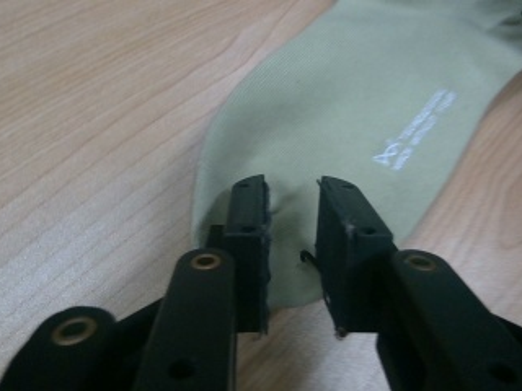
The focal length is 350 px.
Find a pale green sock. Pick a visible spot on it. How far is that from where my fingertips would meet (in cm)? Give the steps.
Where the fingertips would meet: at (291, 216), depth ≈ 11.2 cm
Pale green sock: at (359, 106), depth ≈ 12.4 cm
Ahead = object depth − fingertip depth = 12.4 − 11.2 = 1.2 cm
Right of the fingertips ≈ 2.5 cm
Down from the fingertips ≈ -3.8 cm
Straight-line distance = √(ahead² + right² + down²) = √(1.2² + 2.5² + (-3.8)²) = 4.7 cm
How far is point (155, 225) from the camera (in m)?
0.116
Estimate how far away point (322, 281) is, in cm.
8.8
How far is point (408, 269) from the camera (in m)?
0.067
